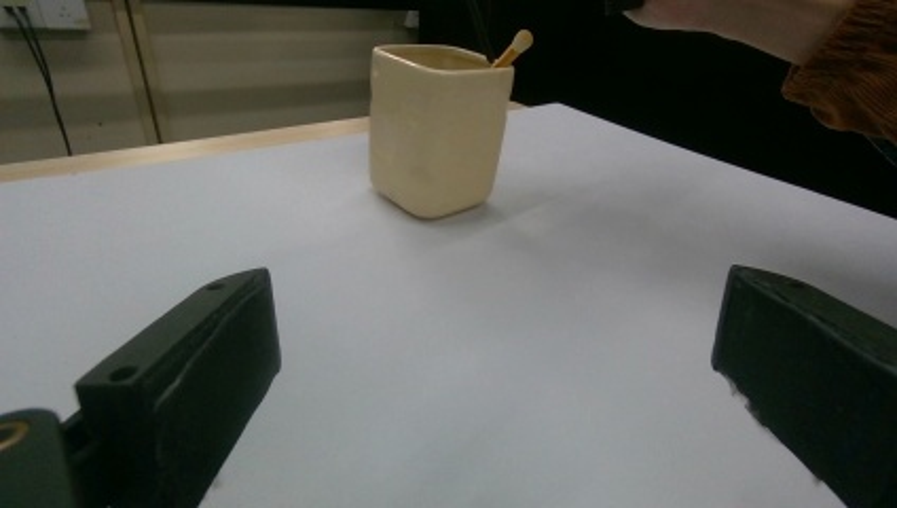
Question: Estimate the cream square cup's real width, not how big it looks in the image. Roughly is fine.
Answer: About 97 mm

